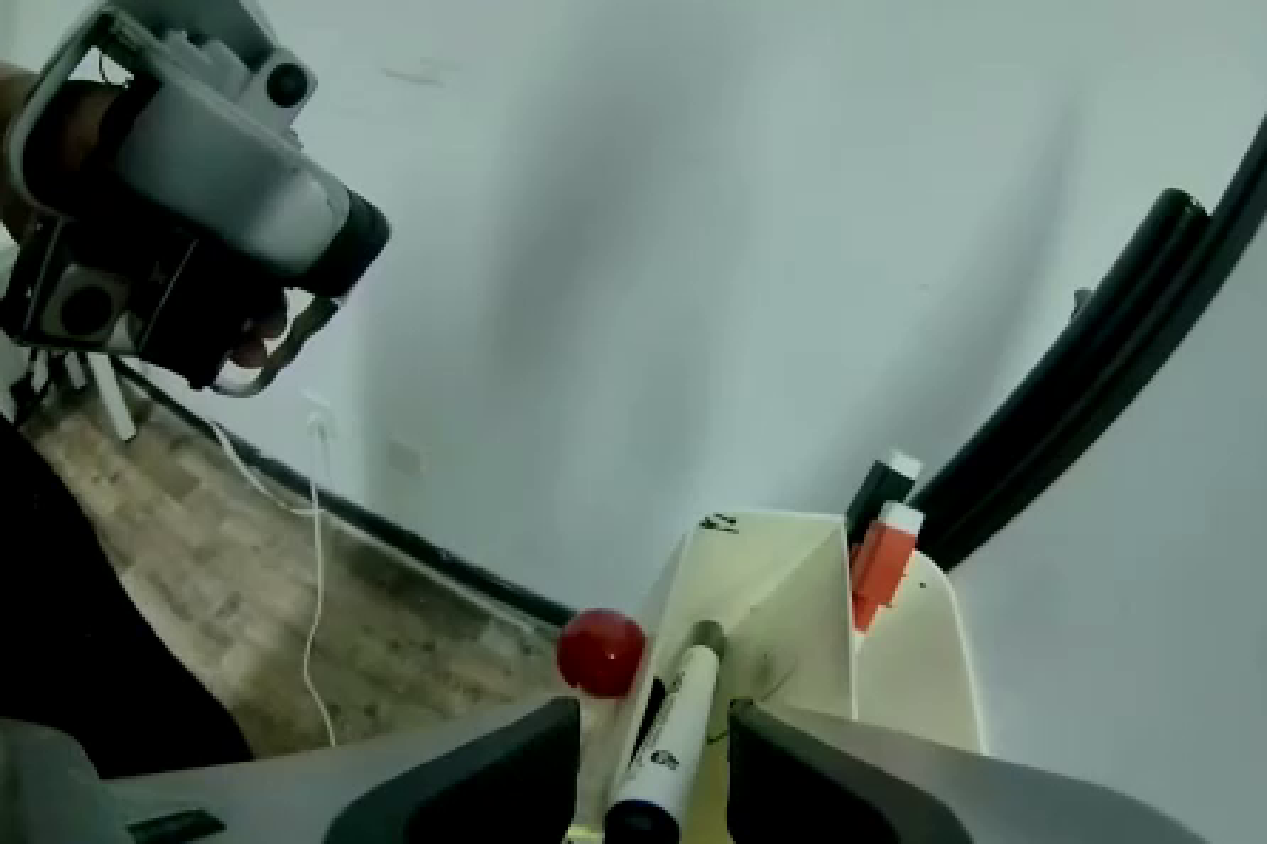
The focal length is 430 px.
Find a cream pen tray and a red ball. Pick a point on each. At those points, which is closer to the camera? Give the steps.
Cream pen tray: at (794, 592), depth ≈ 15.8 cm
Red ball: at (597, 655), depth ≈ 13.2 cm
Depths: 13.2 < 15.8
Closer to the camera: red ball
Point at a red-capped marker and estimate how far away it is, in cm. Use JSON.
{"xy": [887, 564], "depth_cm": 12.7}
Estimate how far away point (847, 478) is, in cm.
61.4
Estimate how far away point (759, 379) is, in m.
0.55
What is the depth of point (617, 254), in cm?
48.6
